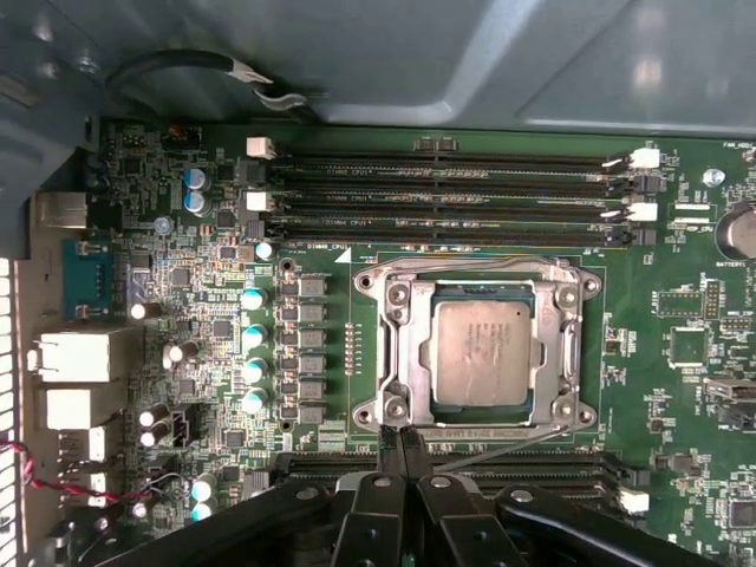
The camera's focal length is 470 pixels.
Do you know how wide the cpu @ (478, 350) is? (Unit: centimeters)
4.1

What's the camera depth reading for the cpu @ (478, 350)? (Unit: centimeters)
19.0

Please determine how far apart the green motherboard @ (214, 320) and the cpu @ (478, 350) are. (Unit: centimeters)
10.9

